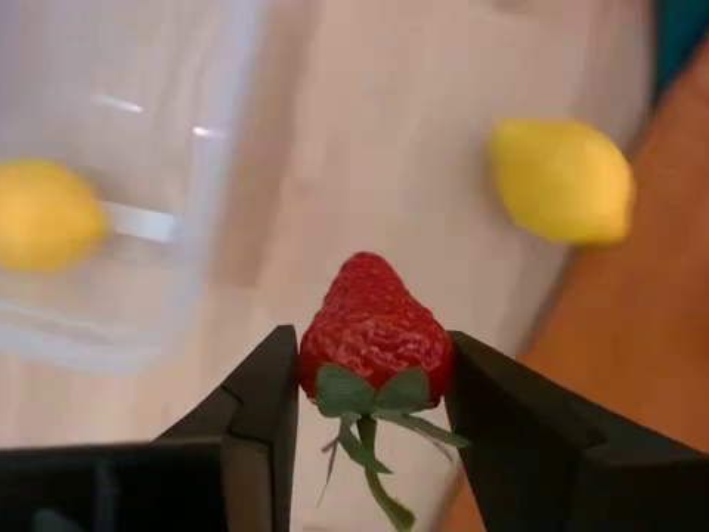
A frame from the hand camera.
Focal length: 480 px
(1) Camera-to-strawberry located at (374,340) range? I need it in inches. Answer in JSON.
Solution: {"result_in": 3.5}
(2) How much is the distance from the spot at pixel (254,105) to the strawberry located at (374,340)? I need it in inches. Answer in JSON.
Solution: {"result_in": 5.8}
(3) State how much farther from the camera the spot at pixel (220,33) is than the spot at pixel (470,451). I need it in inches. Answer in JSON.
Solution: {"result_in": 4.2}
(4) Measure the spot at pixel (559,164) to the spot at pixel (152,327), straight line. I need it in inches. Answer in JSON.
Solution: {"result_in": 7.0}
